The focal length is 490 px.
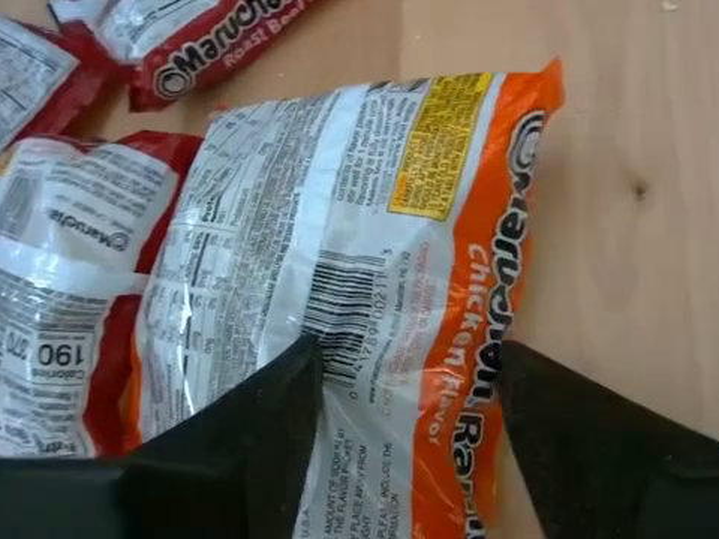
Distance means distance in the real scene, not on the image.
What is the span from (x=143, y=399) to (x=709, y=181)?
15.1cm

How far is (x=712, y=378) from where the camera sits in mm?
93

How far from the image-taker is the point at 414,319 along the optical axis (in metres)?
0.104

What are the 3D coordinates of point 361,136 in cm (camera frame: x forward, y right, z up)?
(11.5, 0.1, 3.1)

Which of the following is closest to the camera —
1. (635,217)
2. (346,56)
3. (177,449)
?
(177,449)

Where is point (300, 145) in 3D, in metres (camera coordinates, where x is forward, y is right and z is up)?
(0.123, -0.015, 0.031)

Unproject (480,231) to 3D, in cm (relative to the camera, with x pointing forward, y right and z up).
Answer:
(10.3, 2.6, 0.8)

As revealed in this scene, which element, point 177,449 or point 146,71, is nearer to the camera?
point 177,449

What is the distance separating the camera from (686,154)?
0.103 meters

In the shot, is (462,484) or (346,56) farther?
(346,56)

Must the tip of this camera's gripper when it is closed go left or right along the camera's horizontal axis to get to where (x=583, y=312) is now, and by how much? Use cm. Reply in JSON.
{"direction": "right", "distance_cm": 3.8}

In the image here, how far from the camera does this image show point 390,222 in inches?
4.23

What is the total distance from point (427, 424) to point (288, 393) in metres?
0.039

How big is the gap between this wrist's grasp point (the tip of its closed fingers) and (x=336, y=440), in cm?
2.5

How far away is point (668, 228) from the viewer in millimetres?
101

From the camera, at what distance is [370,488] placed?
10.8 cm

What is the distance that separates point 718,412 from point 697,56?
0.077 m

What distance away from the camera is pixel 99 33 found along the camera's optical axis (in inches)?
7.57

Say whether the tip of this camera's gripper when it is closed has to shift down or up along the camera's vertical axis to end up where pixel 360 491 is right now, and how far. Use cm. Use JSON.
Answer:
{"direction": "down", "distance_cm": 3.0}

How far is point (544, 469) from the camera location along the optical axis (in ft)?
0.271

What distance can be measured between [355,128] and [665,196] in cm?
7.1

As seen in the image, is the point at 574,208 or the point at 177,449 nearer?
the point at 177,449

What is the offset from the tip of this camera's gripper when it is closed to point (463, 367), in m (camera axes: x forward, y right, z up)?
(-0.006, 0.011, -0.001)

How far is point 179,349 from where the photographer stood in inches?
5.00

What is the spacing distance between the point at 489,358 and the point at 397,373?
0.020 metres

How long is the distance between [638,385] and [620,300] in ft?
0.058

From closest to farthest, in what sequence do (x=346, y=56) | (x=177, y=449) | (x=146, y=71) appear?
1. (x=177, y=449)
2. (x=346, y=56)
3. (x=146, y=71)
